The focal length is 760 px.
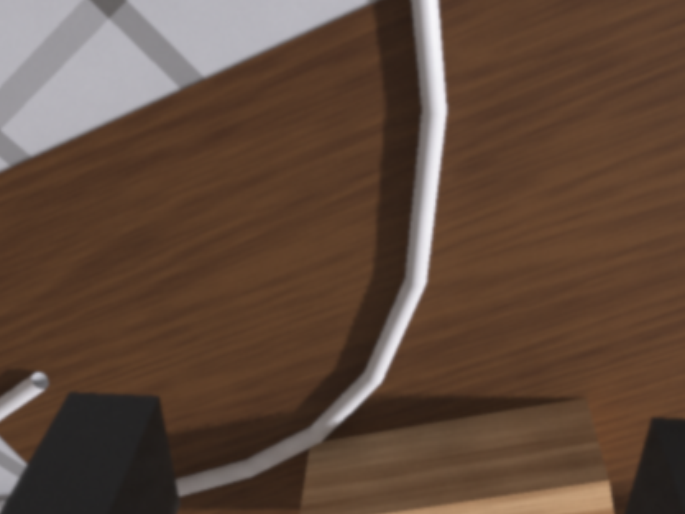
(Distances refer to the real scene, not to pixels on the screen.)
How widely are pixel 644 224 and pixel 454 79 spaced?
6.1cm

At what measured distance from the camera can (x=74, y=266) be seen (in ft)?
0.667

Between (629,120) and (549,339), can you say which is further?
(549,339)

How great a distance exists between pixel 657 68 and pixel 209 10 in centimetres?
9.8

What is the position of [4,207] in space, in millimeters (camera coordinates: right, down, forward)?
(-84, -12, 195)

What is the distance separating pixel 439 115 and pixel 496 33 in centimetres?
2.1

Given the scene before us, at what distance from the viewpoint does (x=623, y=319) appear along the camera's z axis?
0.199m

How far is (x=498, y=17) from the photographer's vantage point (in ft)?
0.520

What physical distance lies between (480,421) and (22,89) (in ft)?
0.488

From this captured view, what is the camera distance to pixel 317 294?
202 millimetres

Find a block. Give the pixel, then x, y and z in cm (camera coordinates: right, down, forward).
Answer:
(464,485), at (3.3, 6.2, 20.3)

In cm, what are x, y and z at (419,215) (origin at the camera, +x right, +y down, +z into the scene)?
(1.9, -1.0, 18.1)

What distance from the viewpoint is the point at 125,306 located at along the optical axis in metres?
0.209

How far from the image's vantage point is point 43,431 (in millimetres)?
239

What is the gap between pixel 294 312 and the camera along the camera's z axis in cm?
20.6

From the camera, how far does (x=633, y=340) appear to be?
0.203 meters
